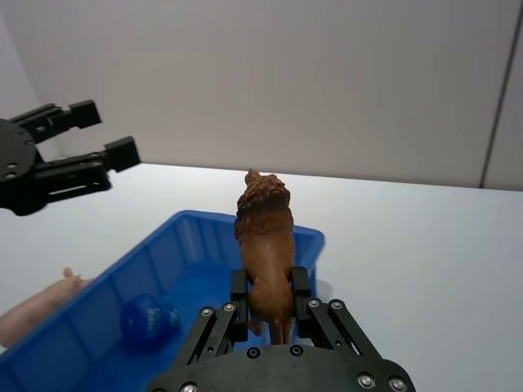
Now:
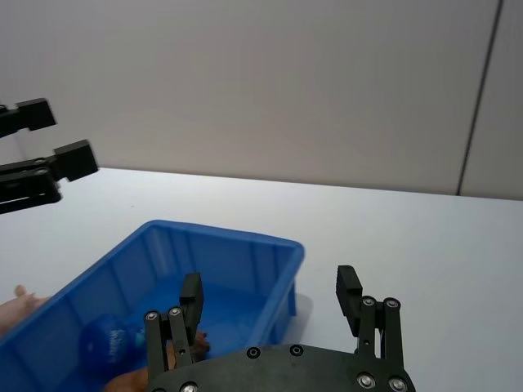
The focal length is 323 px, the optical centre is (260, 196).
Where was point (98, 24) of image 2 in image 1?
[129, 26]
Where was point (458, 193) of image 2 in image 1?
[481, 185]
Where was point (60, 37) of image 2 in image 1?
[94, 39]
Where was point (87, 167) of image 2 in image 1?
[131, 160]
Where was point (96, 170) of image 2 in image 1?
[138, 162]
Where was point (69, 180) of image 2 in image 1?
[117, 171]
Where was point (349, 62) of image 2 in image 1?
[370, 57]
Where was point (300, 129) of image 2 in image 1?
[321, 123]
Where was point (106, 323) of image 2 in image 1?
[144, 302]
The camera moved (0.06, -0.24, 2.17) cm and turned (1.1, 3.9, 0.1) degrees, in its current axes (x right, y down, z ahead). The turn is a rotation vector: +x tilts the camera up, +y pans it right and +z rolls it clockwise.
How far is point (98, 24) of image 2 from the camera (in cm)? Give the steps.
Same point in image 1: (129, 26)
Lens distortion: small
Corrected for the turn = (129, 26) rotated by (-1.1, -3.9, -0.1) degrees = (104, 29)
Disparity in x = 104 − 98 = 6 px, too small to triangulate
Estimated depth ≈ 55.2 cm
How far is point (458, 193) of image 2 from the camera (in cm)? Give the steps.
Same point in image 1: (481, 185)
Lens distortion: small
Corrected for the turn = (481, 185) rotated by (-1.1, -3.9, -0.1) degrees = (450, 191)
Disparity in x = 450 − 458 = -8 px, too small to triangulate
Estimated depth ≈ 48.8 cm
